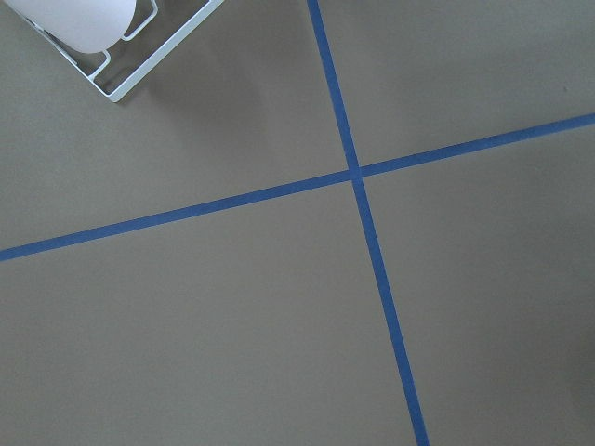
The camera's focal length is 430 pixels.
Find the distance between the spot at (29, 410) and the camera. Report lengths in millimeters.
~385 millimeters.
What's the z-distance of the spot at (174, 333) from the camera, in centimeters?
~38.6 centimeters.
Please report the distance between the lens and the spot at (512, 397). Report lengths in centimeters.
~36.9 centimeters.
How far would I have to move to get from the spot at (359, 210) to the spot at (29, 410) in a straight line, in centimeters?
~34.6 centimeters.
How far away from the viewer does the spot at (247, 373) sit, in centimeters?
~38.0 centimeters.
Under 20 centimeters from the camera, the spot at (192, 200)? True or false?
False.
